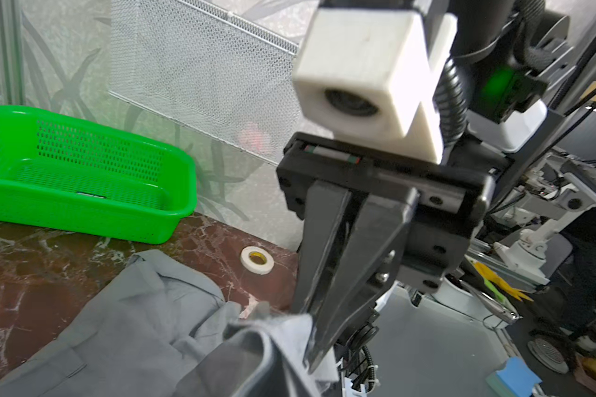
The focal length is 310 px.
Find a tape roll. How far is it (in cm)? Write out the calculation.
Position in the image: (258, 262)
Edge pixels: (241, 252), (272, 268)
Size in pixels = sqrt((272 - 241)**2 + (268 - 252)**2) = 35 px
Real size ~ 7.4 cm
Distance = focal length * real size / size in pixels = 310 * 7.4 / 35 = 65.5 cm
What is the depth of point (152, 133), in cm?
71.8
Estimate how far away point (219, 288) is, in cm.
56.7
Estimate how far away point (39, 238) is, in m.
0.520
